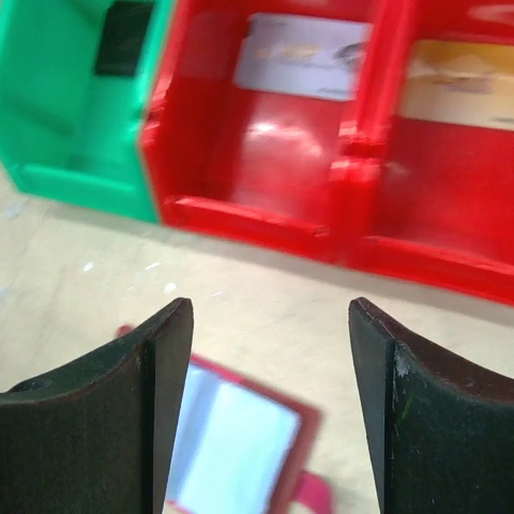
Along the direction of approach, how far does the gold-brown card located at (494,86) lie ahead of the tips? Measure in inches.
6.7
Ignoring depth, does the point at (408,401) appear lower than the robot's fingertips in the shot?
yes
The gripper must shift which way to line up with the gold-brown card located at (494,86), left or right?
right
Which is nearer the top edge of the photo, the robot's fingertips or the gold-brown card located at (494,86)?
the gold-brown card located at (494,86)
